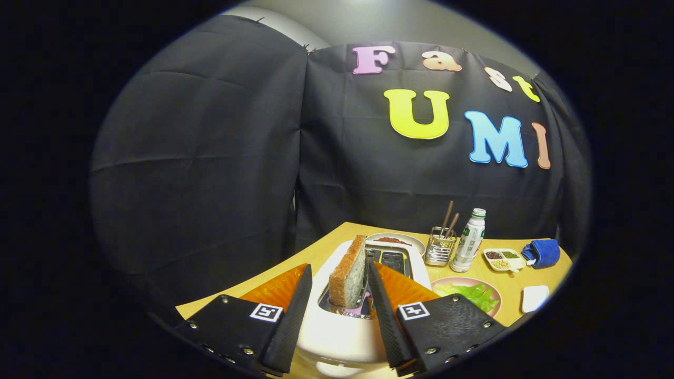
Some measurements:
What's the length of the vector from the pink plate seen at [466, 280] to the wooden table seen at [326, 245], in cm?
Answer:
42.4 cm
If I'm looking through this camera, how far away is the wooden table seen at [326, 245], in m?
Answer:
0.512 m
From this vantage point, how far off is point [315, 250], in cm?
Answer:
46.5 cm
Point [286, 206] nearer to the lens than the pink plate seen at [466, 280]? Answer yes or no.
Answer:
no
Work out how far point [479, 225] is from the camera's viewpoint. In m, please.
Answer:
0.301 m
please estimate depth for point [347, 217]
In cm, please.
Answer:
81.1 cm
